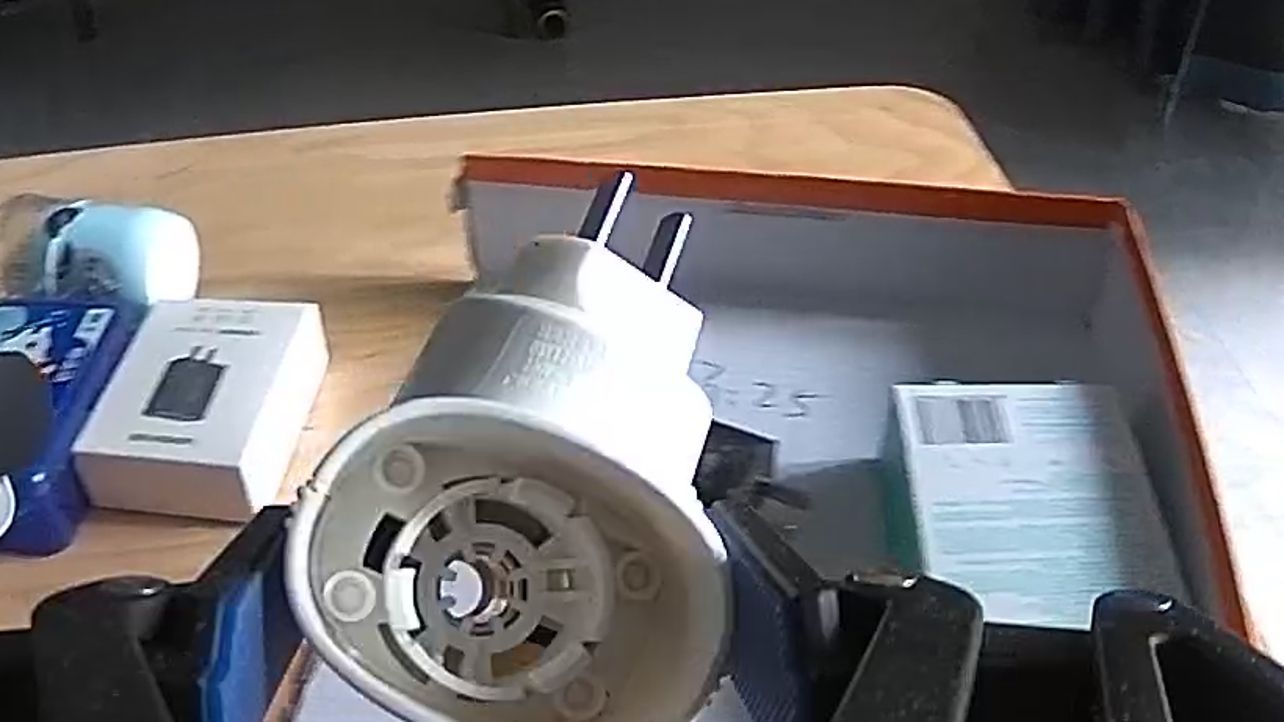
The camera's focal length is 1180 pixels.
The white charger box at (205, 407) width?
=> 2.5 inches.
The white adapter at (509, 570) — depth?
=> 4.7 inches.
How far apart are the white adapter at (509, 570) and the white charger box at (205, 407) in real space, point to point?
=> 8.9 inches.
